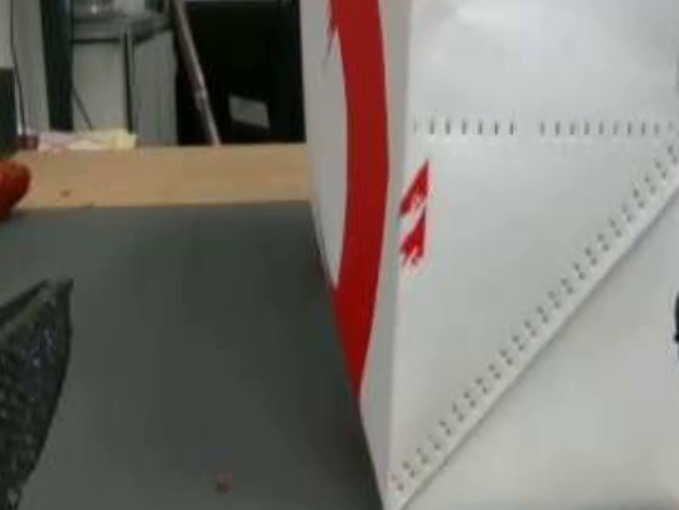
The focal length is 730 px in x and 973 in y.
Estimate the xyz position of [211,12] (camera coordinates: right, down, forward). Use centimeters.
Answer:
(-48.8, -69.4, 277.1)

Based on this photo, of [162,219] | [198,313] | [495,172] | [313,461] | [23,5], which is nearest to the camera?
[495,172]

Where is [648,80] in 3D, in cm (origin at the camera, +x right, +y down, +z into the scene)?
(8.7, -3.7, 20.7)

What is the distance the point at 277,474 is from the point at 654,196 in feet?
0.462

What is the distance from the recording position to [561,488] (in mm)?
229

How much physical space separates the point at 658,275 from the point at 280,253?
291 mm

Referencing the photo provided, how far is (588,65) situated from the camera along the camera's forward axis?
20.4 centimetres

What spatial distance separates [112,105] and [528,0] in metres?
1.808

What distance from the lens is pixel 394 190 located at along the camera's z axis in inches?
8.27

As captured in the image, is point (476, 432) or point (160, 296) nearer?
point (476, 432)

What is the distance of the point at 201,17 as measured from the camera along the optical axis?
2.801m

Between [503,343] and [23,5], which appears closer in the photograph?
[503,343]

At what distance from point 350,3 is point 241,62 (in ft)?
8.384

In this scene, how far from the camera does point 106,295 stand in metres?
0.413

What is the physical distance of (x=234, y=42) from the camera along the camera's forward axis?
107.72 inches

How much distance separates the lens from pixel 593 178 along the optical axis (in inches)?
8.30

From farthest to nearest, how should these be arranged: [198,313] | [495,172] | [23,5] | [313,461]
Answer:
[23,5]
[198,313]
[313,461]
[495,172]

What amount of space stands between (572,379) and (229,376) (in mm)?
156

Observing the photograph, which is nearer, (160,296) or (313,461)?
(313,461)

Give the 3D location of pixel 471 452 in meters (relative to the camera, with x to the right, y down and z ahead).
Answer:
(0.041, 0.046, 0.223)

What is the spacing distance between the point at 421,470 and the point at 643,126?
0.100 metres

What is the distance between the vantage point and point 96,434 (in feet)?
0.912

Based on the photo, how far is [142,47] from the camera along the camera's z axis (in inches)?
83.29
